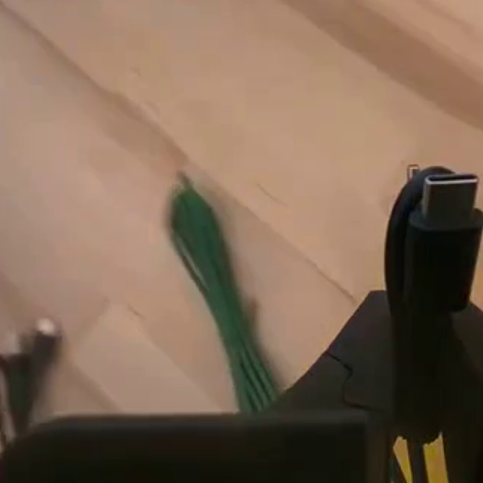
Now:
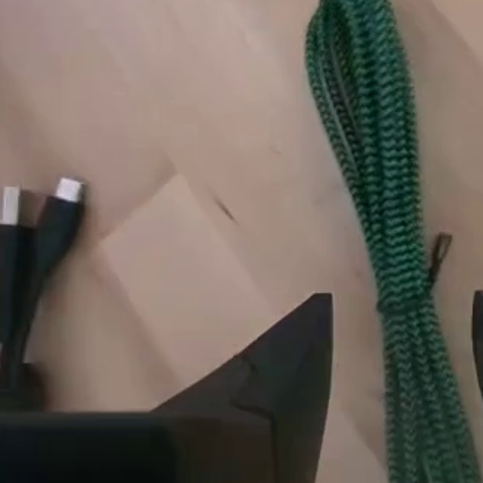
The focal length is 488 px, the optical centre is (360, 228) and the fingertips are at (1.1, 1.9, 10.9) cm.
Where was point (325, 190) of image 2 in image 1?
[188, 294]
